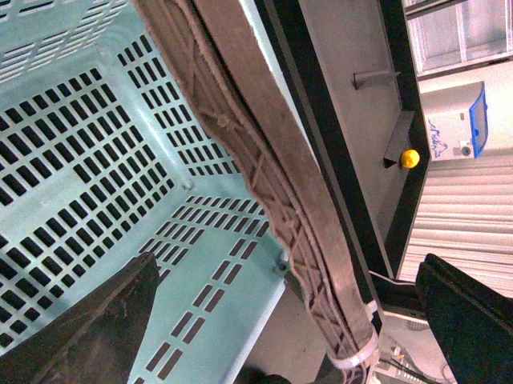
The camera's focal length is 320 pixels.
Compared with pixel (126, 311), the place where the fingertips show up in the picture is higher.
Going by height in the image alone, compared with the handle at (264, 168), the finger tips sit lower.
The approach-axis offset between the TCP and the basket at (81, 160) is 0.237 metres.
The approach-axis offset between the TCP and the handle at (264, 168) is 0.015 metres.
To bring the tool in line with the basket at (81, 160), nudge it left.
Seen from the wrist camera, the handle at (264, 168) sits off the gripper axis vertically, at 0.026 metres up.
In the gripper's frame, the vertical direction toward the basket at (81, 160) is down.
